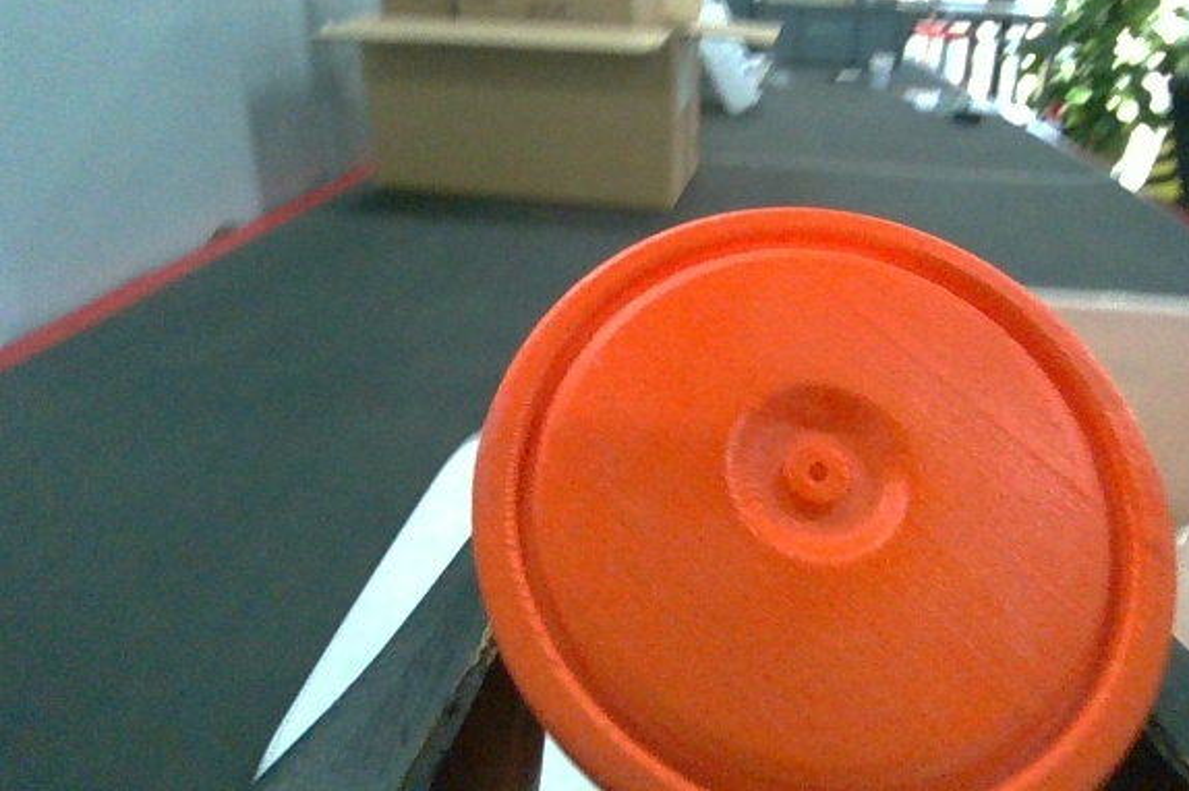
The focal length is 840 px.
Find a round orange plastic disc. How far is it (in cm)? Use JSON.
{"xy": [821, 516], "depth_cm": 6.4}
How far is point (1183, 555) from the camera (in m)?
0.46
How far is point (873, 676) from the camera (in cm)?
6.1
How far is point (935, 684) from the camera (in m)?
0.06
